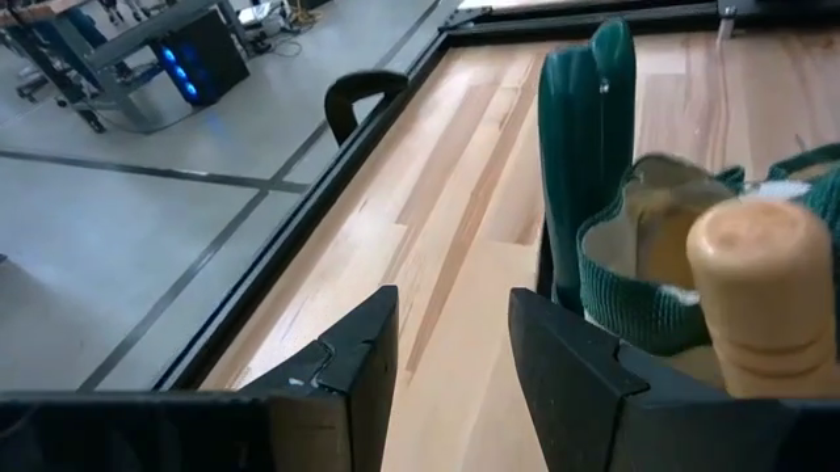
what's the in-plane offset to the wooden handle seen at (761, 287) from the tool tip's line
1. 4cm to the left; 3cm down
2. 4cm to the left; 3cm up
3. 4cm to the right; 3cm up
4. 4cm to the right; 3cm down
3. 4cm to the right; 3cm up
